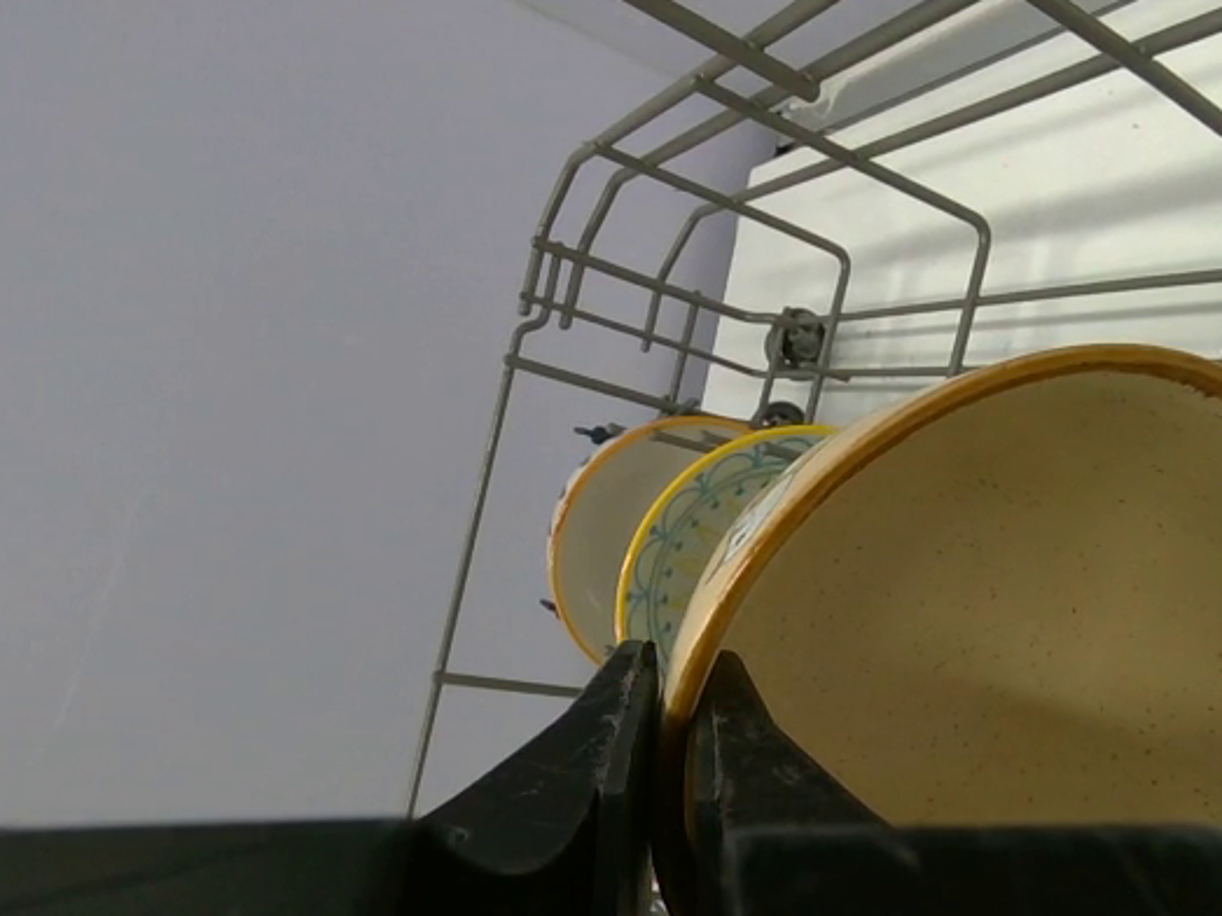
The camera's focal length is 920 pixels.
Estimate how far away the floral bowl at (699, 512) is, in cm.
29.1
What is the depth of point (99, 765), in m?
0.50
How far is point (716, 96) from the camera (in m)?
0.28
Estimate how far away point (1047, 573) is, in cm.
15.9
